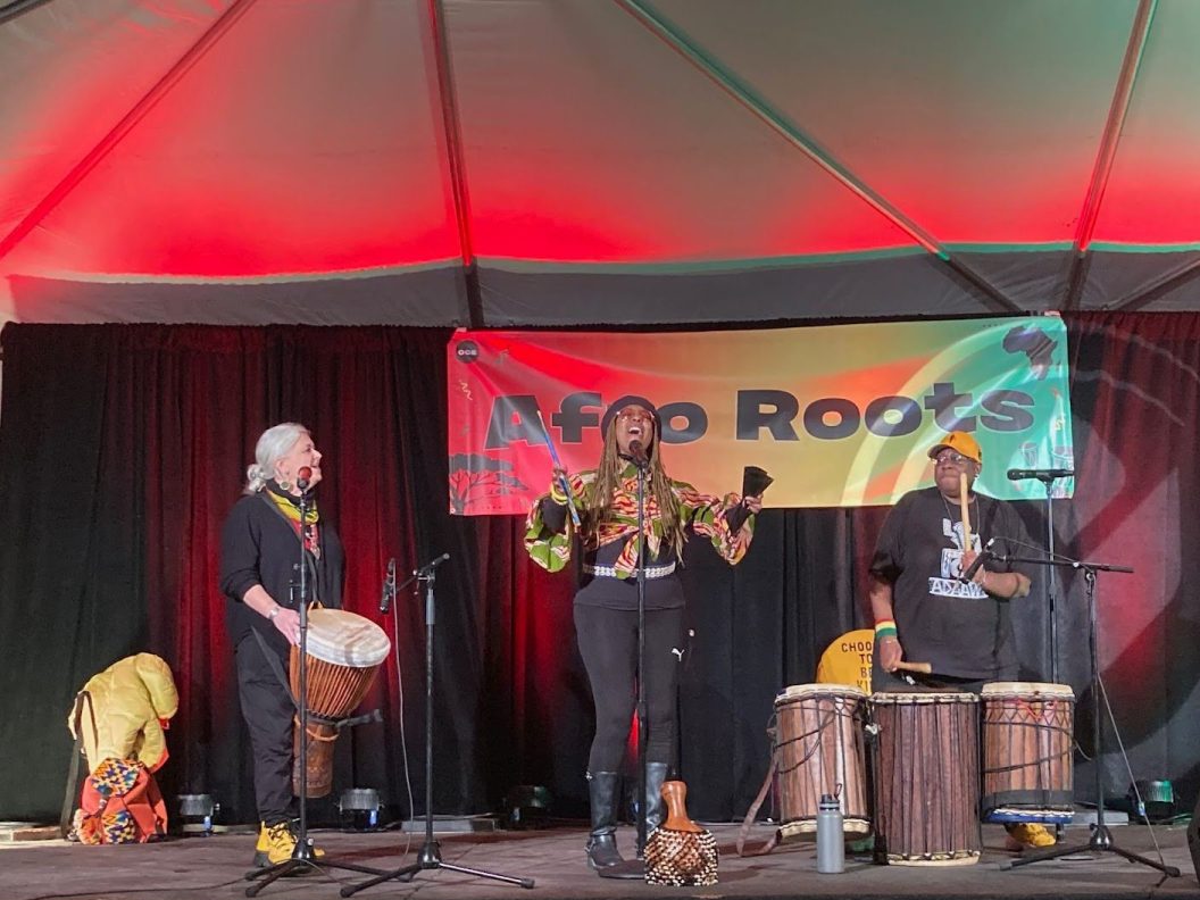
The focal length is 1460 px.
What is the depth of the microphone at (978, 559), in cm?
528.9
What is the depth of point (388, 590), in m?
5.102
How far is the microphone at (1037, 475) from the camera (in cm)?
534.2
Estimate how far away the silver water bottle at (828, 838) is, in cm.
524.6
